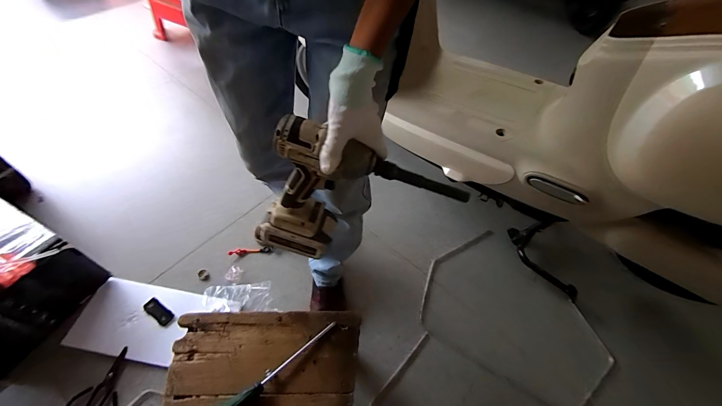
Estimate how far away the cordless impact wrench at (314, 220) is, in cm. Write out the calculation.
Edge pixels: (274, 145), (469, 195)
Real size parallel to the image plane ~ 28.7 cm
Size in pixels = sqrt((469 - 274)**2 + (195 - 145)**2) = 201 px
Focal length ~ 320 px
Distance from the camera = focal length * real size / size in pixels = 320 * 28.7 / 201 = 45.7 cm
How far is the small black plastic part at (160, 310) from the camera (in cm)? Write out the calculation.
Edge pixels: (146, 301), (171, 323)
Real size parallel to the image plane ~ 8.3 cm
Size in pixels = sqrt((171 - 146)**2 + (323 - 301)**2) = 33 px
Distance from the camera = focal length * real size / size in pixels = 320 * 8.3 / 33 = 80.5 cm
